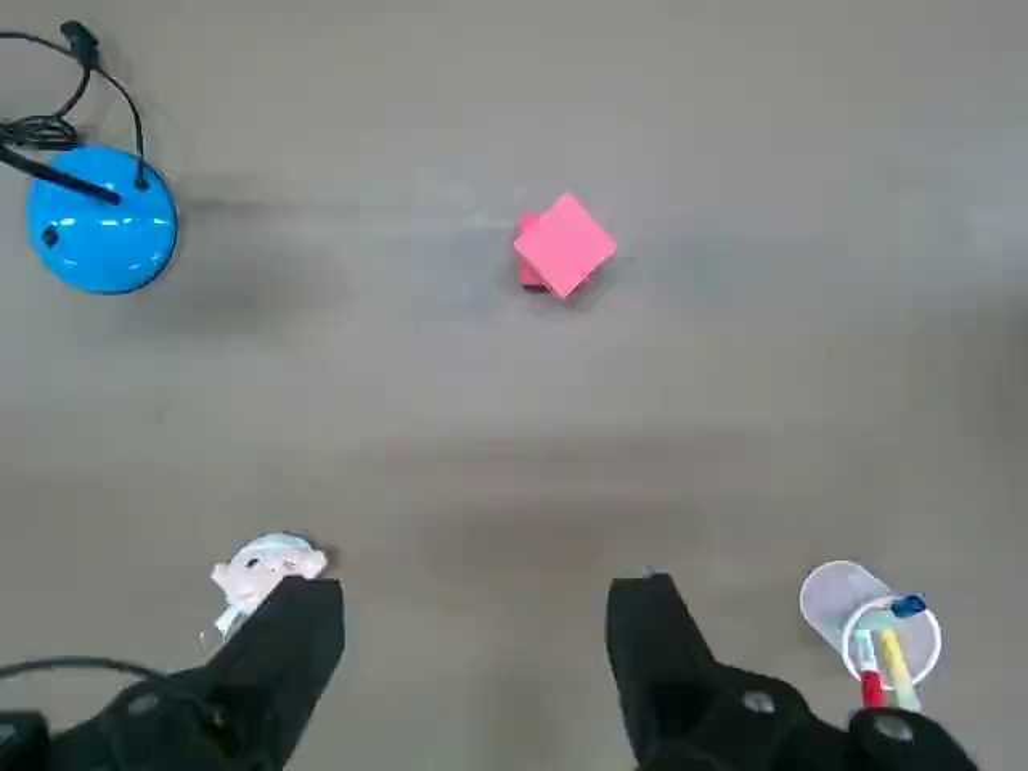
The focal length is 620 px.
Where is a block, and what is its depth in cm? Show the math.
Position in the image: (566, 244)
Edge pixels: (536, 272), (592, 220)
Size in pixels = √((592 - 536)² + (272 - 220)²) = 76 px
Actual size ≈ 6.0 cm
Depth = focal length · actual size / size in pixels = 620 · 6.0 / 76 = 48.9 cm
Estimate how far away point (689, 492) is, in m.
0.64
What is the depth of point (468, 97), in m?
0.59
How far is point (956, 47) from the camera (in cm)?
58.9
